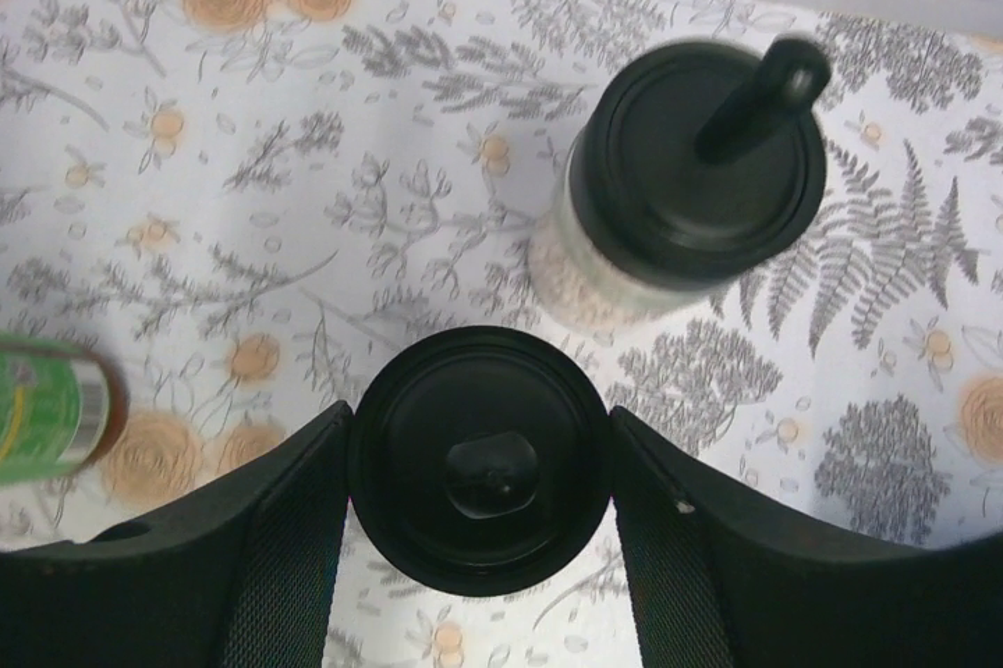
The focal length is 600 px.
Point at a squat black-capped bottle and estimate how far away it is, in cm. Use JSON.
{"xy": [481, 459], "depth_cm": 13.0}
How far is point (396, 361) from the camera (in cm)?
13.7
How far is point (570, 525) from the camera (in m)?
0.14
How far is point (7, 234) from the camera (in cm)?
24.0
